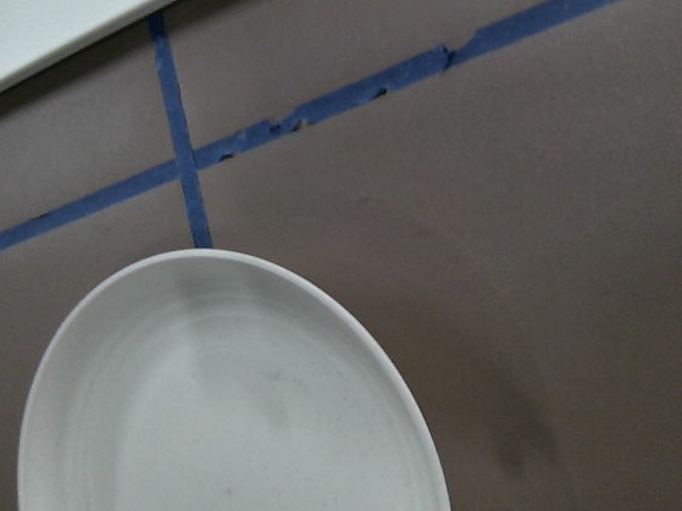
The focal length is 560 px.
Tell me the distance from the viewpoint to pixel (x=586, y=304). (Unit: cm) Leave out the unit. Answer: 19.0
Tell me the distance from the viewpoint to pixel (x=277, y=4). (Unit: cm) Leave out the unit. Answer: 24.3
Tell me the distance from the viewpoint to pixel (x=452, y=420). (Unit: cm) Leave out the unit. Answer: 20.7
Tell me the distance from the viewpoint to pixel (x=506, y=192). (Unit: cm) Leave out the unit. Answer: 20.2
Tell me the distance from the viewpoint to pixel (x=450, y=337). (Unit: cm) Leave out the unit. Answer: 20.9
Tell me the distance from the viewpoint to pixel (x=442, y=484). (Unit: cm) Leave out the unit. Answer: 18.4
